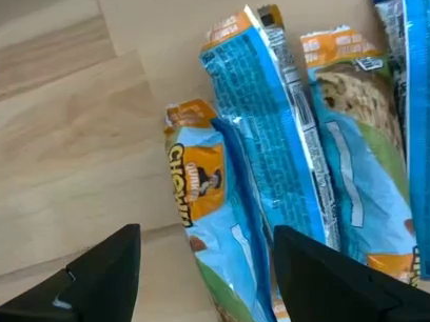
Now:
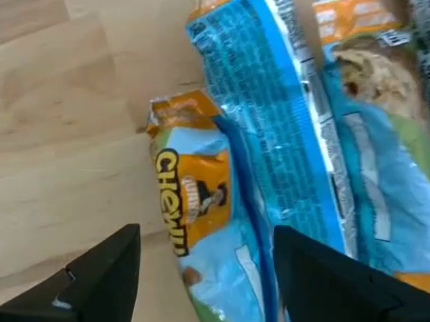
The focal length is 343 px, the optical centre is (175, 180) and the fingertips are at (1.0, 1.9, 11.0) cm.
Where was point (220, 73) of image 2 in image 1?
[225, 91]
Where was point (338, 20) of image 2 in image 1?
[321, 49]
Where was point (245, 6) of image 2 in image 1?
[244, 40]
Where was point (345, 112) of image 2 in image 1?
[326, 120]
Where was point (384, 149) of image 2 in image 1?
[356, 151]
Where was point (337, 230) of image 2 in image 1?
[318, 218]
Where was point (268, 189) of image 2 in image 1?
[262, 183]
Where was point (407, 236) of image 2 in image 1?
[374, 223]
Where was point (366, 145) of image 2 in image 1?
[343, 148]
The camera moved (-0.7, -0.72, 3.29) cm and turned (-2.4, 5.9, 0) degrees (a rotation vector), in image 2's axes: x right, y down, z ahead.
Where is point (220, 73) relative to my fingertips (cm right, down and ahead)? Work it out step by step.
Match in image 1: (225, 91)
Lens distortion: small
Corrected for the turn = (225, 91) rotated by (2.4, -5.9, 0) degrees = (190, 76)
Shift in x = 190 - 220 = -30 px
Pixels from centre = 190 - 175 = 15 px
Depth = (focal length * move right - pixels from centre * move ahead) / shift = (343 * (-0.7) - 15 * 3.29) / (-30) = (-240.1 - 49.35) / (-30) = -289.45 / (-30) = 9.6 cm
Right of the camera = (x - centre x) * depth / focal length = (220 - 175) * 9.6 / 343 = 1.3 cm
Down from the camera = (y - centre y) * depth / focal length = (73 - 180) * 9.6 / 343 = -3.0 cm
Offset = (right, down, depth) - fingertips = (1.3, -3.0, 9.6) - (1.0, 1.9, 11.0) = (0.3, -4.9, -1.4) cm
If I closed now, would that point be between the fingertips? no
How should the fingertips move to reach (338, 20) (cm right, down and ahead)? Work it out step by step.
Match in image 1: (321, 49)
Lens distortion: small
Corrected for the turn = (321, 49) rotated by (2.4, -5.9, 0) degrees = (283, 38)
Shift in x = 283 - 338 = -55 px
Pixels from centre = 283 - 175 = 108 px
Depth = (focal length * move right - pixels from centre * move ahead) / shift = (343 * (-0.7) - 108 * 3.29) / (-55) = (-240.1 - 355.32) / (-55) = -595.42 / (-55) = 10.8 cm
Right of the camera = (x - centre x) * depth / focal length = (338 - 175) * 10.8 / 343 = 5.1 cm
Down from the camera = (y - centre y) * depth / focal length = (20 - 180) * 10.8 / 343 = -5.0 cm
Offset = (right, down, depth) - fingertips = (5.1, -5.0, 10.8) - (1.0, 1.9, 11.0) = (4.1, -6.9, -0.2) cm
If I closed now, would that point be between the fingertips? no
